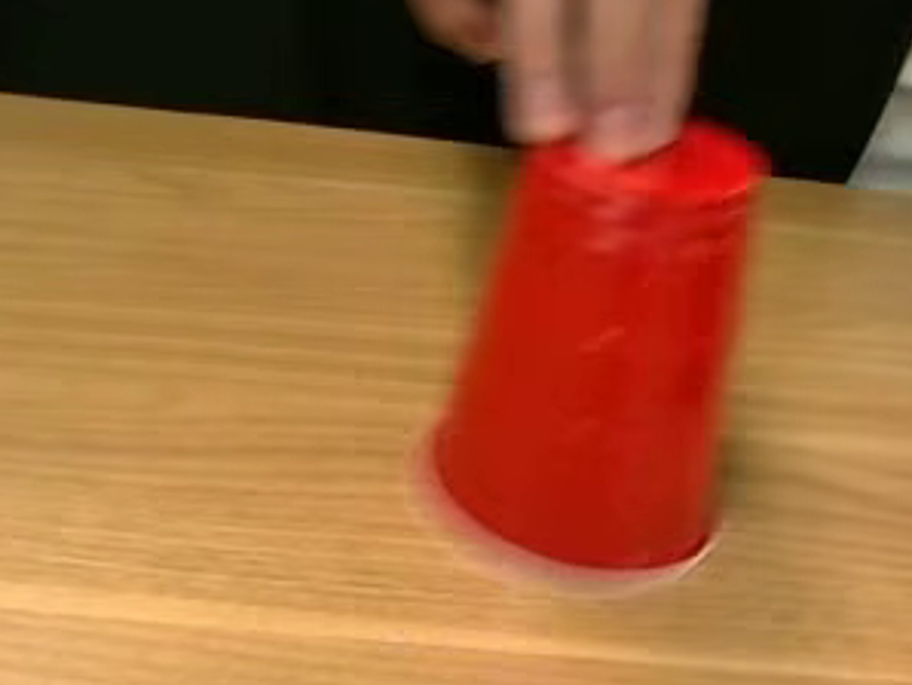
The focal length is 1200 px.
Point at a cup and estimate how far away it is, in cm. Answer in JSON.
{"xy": [576, 435], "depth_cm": 32.3}
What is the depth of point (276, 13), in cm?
66.6
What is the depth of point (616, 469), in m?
0.326
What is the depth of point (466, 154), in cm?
59.8
